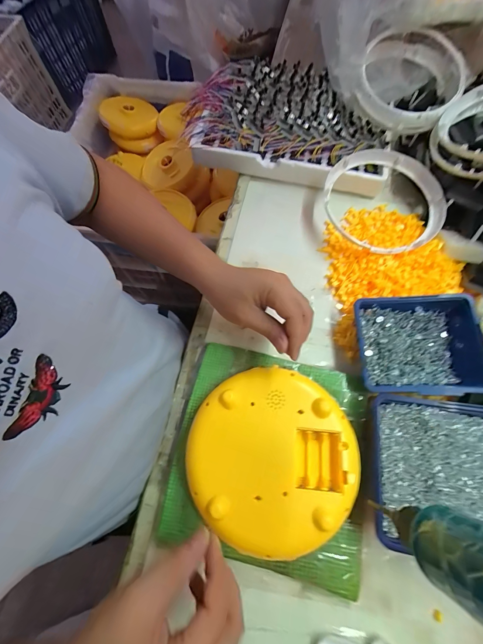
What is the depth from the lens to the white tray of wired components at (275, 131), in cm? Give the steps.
Edges: (188, 104), (386, 138)
True size across the view ≈ 38.0 cm
Size in pixels = √((386 - 188)² + (138 - 104)²) = 201 px
Focal length ≈ 260 px
Depth = focal length · true size / size in pixels = 260 · 38.0 / 201 = 49.2 cm
